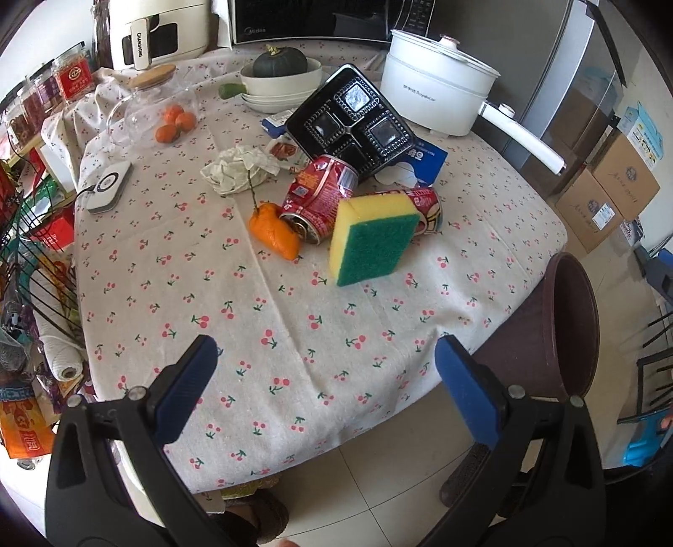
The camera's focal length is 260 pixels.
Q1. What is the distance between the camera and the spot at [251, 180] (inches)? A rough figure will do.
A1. 11 in

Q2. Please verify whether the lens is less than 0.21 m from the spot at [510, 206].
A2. no

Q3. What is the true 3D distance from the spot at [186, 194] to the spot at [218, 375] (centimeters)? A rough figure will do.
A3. 22 cm

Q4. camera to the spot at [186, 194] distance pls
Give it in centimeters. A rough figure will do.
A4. 29 cm

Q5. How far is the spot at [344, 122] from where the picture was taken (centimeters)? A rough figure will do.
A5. 25 cm

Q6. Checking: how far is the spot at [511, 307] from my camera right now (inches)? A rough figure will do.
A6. 9 in

